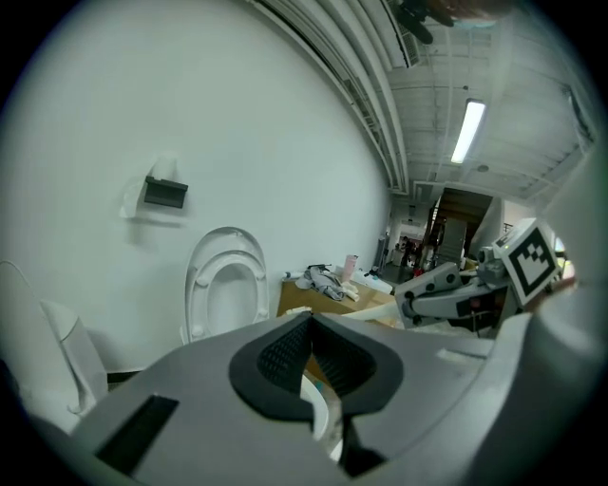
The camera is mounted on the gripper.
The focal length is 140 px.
* **the raised lid located at x=226, y=286 distance from lens:** 0.55 m
* **the spot at pixel x=256, y=179 depth (from camera):** 0.77 m
* **the spot at pixel x=223, y=238 observed depth:** 0.54 m
* **point-to-point distance the raised lid located at x=226, y=286–the spot at pixel x=421, y=170:** 3.83 m
* **viewer distance to the spot at pixel x=421, y=220:** 4.09 m
